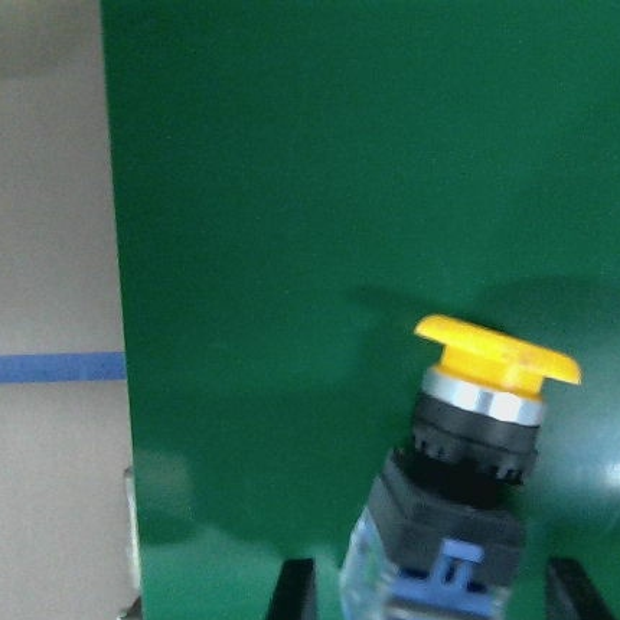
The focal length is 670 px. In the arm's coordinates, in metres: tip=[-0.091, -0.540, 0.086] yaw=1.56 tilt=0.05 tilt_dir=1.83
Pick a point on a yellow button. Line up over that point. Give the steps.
Yellow button: pixel (462, 505)
Going straight down, the gripper lands at: (436, 588)
Gap right in the picture ≈ 0.006 m
Gap up in the picture ≈ 0.022 m
Picture right, in the arm's axes = (cos(yaw), sin(yaw)) = (cos(1.56), sin(1.56)) = (0.011, 1.000)
Picture up, in the arm's axes = (-sin(yaw), cos(yaw)) = (-1.000, 0.011)
Move = gap right × picture right + gap up × picture up = 0.006 × (0.011, 1.000) + 0.022 × (-1.000, 0.011) = (-0.022, 0.006) m
Goal = tip + move = (-0.091, -0.540) + (-0.022, 0.006) = (-0.113, -0.534) m
Distance to move = √((-0.022)² + 0.006²) = 0.023 m
Lined up already (within 0.02 m)? 0.023 ≥ 0.02, so no
